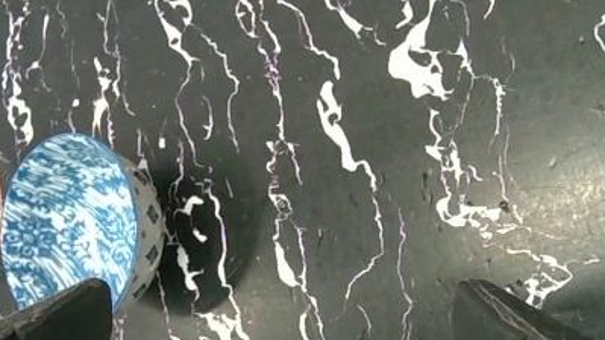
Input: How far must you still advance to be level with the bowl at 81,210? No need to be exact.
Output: Approximately 18 centimetres
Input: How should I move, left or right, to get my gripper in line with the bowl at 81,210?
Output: Left
